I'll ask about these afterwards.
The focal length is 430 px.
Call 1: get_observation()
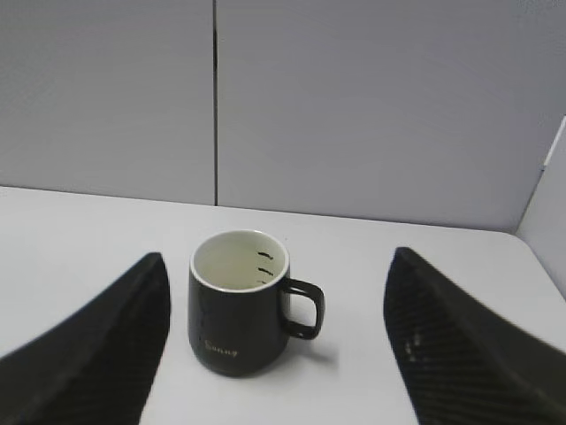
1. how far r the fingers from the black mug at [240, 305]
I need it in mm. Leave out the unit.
207
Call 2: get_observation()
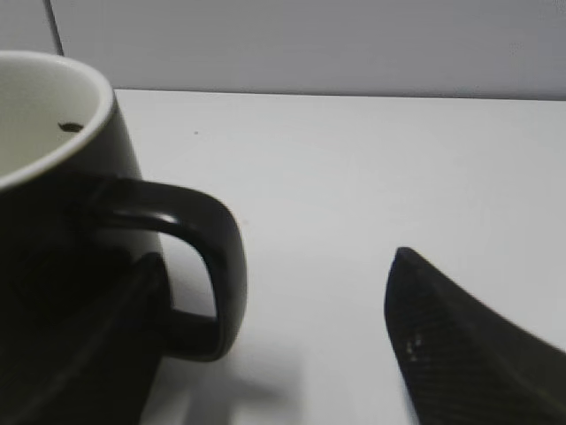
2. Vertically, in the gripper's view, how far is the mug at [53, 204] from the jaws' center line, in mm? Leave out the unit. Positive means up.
36
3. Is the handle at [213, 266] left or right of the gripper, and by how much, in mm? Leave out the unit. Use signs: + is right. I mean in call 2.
-15
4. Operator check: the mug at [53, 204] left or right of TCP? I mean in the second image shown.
left
